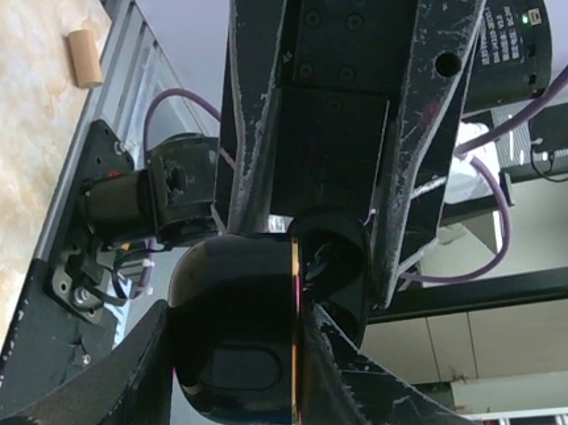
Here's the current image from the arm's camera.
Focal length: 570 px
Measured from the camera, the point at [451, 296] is 4.37 metres away.
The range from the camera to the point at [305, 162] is 0.22 metres.
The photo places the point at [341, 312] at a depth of 0.19 metres.
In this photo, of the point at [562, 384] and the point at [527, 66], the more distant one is the point at [562, 384].
